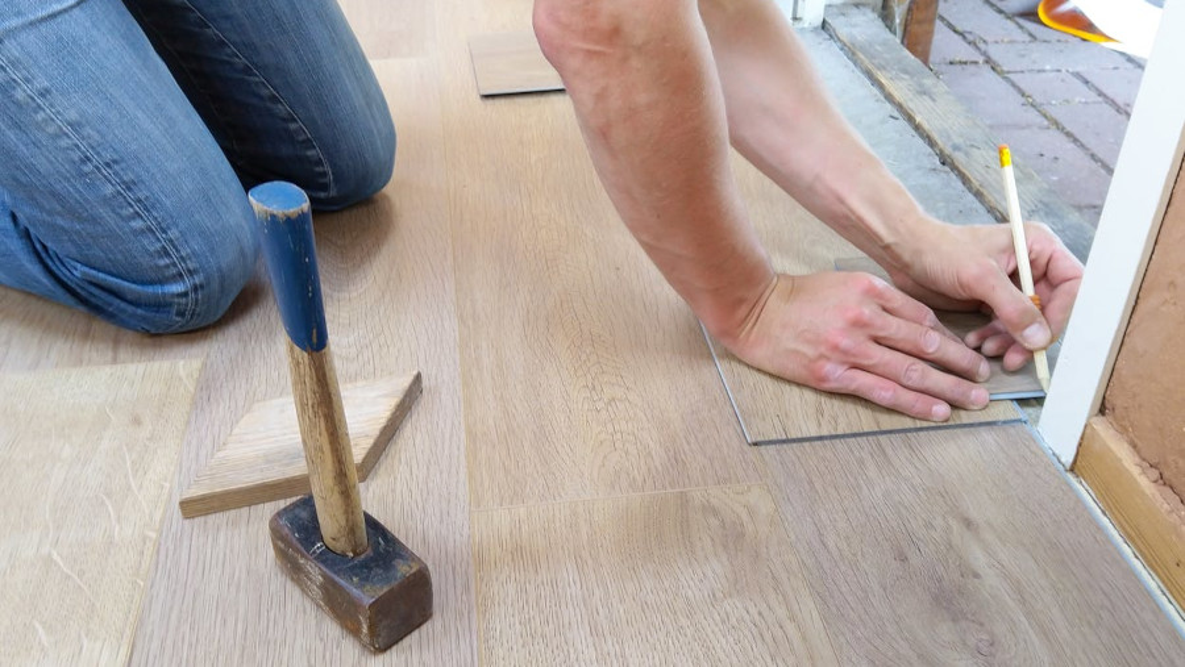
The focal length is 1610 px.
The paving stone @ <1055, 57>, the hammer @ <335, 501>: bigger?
Larger one: the hammer.

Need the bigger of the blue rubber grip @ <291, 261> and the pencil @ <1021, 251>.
I'd go with the pencil.

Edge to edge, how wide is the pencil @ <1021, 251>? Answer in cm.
My estimate is 0.7 cm.

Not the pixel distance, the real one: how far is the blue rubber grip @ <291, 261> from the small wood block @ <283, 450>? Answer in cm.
Close to 26.0 cm.

